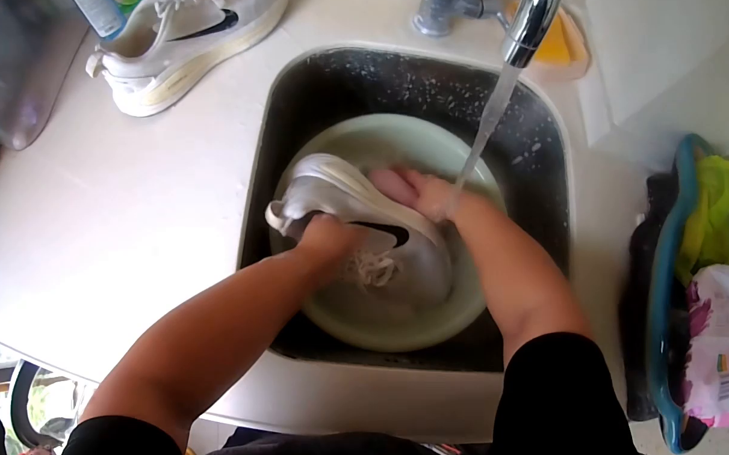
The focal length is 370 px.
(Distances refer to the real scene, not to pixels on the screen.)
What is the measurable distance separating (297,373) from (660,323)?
38.0 centimetres

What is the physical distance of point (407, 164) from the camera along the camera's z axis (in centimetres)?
57.0

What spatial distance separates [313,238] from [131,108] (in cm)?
27.5

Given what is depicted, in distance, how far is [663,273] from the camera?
289mm

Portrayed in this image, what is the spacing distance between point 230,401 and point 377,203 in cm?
29.0

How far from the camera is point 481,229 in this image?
1.280ft

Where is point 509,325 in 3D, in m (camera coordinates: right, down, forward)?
(0.138, 0.092, 0.326)

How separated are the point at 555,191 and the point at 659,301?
0.215 meters

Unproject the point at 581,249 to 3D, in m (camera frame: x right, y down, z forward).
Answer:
(0.262, 0.023, 0.393)

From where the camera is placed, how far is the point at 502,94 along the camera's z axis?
24.0cm

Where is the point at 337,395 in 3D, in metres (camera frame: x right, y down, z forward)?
(-0.026, 0.165, 0.339)

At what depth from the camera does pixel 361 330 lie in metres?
0.467

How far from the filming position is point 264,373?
1.137 feet

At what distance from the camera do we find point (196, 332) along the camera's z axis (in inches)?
9.93

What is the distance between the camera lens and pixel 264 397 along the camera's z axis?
1.112ft

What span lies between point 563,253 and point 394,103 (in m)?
0.337

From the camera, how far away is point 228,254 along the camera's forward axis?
0.362 metres

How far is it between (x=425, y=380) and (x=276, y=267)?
0.184 meters
